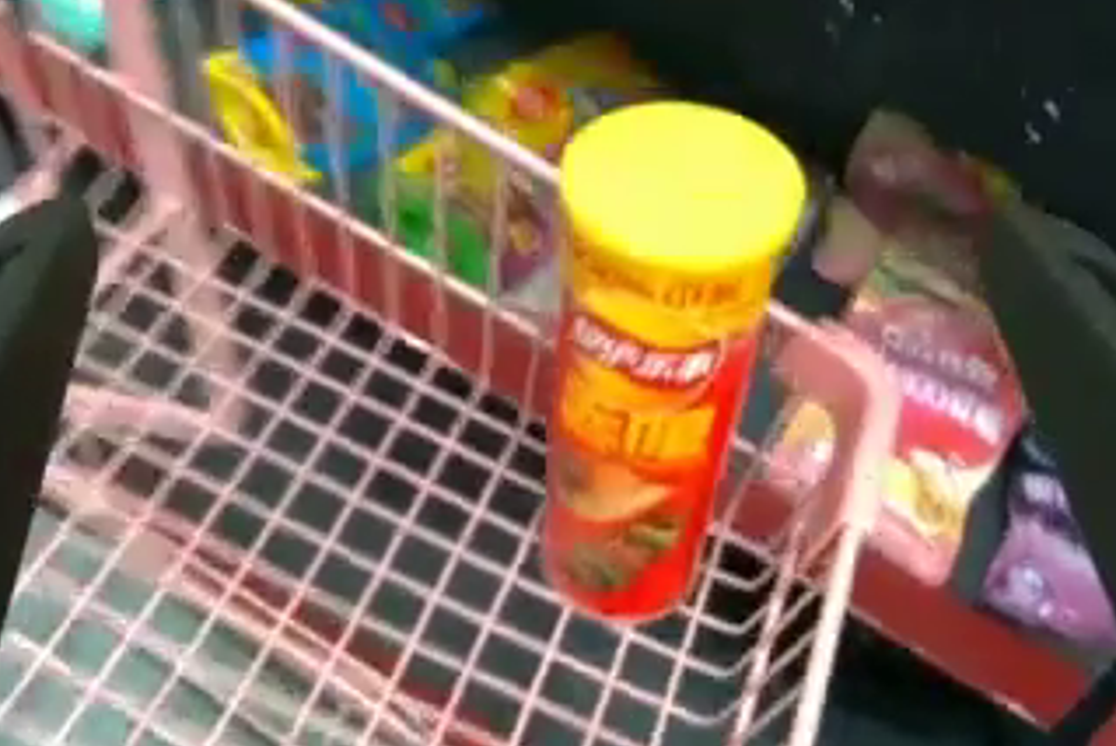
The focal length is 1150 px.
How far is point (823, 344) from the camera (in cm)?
42.0
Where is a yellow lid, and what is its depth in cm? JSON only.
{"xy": [683, 180], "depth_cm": 33.1}
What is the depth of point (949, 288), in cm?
71.0
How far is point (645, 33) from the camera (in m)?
0.834
